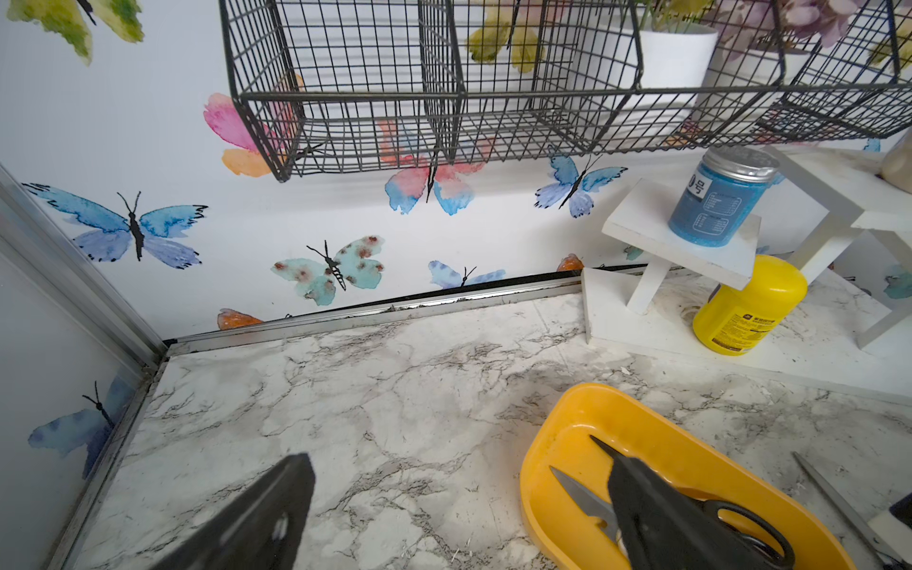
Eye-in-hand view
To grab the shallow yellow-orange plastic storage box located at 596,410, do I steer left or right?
Right.

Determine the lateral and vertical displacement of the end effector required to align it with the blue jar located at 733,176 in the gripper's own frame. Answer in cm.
26.6 centimeters right; 4.0 centimeters up.

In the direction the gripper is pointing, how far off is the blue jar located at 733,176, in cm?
26.2 centimeters.

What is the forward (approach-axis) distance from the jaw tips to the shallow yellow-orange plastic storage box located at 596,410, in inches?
7.9 inches.

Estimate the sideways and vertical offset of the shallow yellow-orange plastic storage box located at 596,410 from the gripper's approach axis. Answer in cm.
15.2 centimeters right; 18.5 centimeters down.

